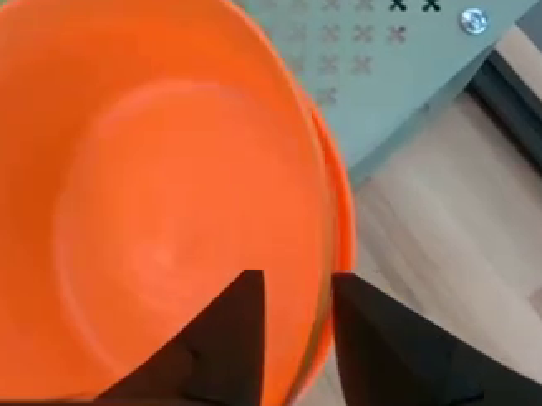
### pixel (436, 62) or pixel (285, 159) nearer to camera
pixel (285, 159)

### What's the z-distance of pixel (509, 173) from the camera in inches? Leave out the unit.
12.1

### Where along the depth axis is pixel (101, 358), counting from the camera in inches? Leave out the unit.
6.1

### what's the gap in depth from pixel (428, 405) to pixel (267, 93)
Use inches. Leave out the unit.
2.7

